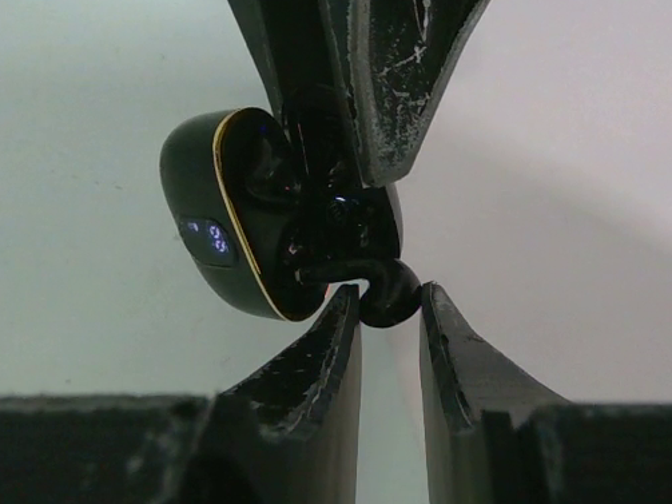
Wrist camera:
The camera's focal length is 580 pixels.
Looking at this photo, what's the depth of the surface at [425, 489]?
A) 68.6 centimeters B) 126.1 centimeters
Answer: A)
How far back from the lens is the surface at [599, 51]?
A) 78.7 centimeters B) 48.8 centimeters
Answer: B)
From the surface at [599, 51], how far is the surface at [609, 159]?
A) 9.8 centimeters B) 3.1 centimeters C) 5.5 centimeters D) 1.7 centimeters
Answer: A)
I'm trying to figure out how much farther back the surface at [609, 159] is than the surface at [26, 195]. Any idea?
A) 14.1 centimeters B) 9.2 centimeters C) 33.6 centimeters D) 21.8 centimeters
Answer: A)
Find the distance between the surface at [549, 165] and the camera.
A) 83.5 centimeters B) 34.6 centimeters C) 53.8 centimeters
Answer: C)
